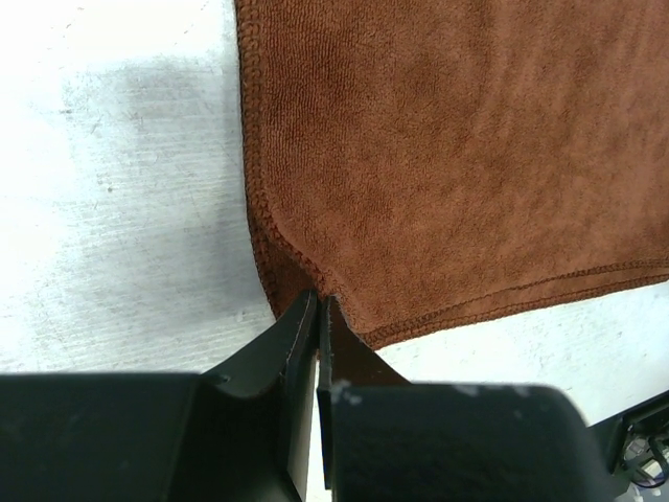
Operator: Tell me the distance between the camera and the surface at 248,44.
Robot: 13.7 centimetres
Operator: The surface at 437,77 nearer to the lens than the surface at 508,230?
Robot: yep
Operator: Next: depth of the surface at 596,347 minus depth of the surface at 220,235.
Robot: 14.6 centimetres
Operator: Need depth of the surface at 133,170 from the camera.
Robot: 14.0 centimetres
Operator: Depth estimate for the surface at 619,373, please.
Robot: 33.6 centimetres
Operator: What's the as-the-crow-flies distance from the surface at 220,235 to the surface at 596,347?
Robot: 29.4 centimetres
